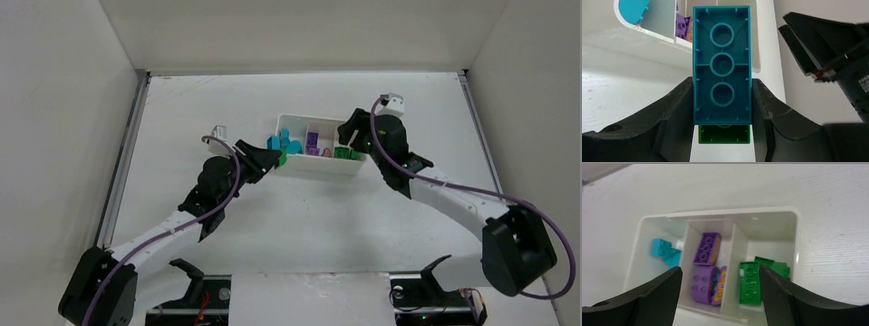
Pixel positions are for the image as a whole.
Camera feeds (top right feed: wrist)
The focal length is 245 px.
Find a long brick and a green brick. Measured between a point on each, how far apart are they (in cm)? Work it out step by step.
Long brick: pixel (722, 65), depth: about 13.7 cm
Green brick: pixel (723, 134), depth: about 14.3 cm
Offset across the image: about 4.1 cm
Depth offset = 14.3 - 13.7 = 0.6 cm
Total distance = sqrt(offset across the image^2 + depth offset^2) = sqrt(4.1^2 + 0.6^2) = 4.1 cm
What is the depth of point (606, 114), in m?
0.261
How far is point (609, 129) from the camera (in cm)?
7.1
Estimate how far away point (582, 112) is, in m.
0.240
